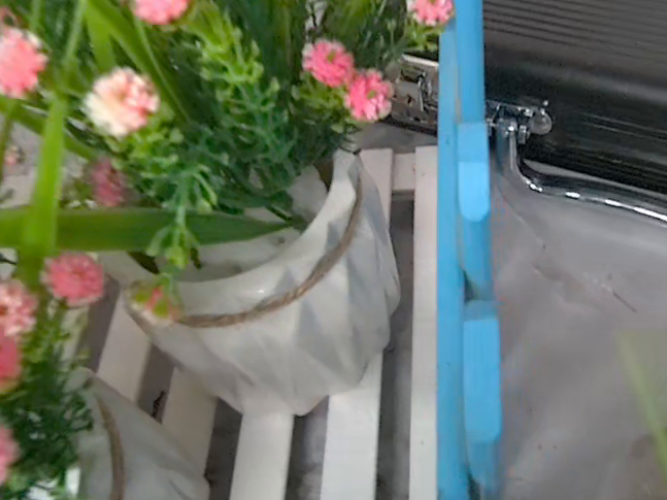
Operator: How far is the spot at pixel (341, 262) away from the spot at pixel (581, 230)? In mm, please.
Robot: 136 millimeters
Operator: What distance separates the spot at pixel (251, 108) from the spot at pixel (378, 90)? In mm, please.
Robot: 28 millimeters
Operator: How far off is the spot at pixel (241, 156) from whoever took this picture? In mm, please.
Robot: 160 millimeters
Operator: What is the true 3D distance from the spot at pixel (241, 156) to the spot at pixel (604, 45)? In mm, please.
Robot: 180 millimeters
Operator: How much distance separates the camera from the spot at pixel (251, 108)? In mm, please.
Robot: 146 millimeters
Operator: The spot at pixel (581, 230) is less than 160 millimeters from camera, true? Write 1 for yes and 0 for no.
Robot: 0
